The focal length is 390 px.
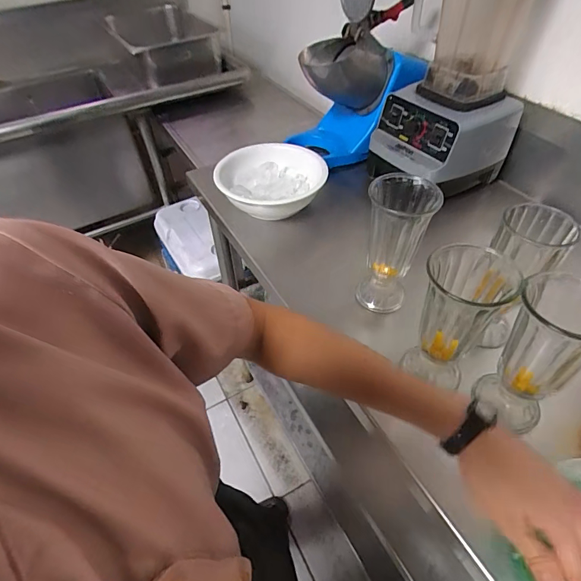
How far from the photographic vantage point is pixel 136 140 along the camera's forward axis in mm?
1473

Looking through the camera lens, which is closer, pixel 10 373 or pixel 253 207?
pixel 10 373

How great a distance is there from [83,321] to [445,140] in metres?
0.656

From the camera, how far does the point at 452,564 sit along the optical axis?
2.183ft

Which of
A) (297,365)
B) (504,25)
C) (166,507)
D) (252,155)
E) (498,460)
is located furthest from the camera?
(252,155)

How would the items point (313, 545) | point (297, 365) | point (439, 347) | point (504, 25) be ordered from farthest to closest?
point (313, 545), point (504, 25), point (439, 347), point (297, 365)

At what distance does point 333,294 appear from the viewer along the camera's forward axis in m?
0.618

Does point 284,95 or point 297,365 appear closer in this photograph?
point 297,365

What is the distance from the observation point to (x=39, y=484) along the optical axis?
16.1 centimetres

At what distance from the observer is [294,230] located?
0.755 meters

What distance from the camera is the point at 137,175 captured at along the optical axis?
62.71 inches

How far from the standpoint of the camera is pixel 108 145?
1540 millimetres

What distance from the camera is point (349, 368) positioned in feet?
1.147

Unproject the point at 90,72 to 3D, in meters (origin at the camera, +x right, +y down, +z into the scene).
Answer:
(-0.900, -0.980, 1.743)

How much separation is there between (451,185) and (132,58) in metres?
1.672

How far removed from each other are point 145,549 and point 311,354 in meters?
0.208

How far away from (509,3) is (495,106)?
159 mm

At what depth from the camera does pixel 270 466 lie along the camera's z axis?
1.301 metres

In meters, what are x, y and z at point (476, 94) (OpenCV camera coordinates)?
(0.328, -0.346, 0.684)

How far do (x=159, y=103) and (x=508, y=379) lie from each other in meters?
1.423

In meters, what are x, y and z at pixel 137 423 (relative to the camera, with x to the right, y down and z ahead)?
(-0.086, 0.075, 0.217)

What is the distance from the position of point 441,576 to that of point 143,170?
157.4cm

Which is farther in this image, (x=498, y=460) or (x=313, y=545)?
(x=313, y=545)
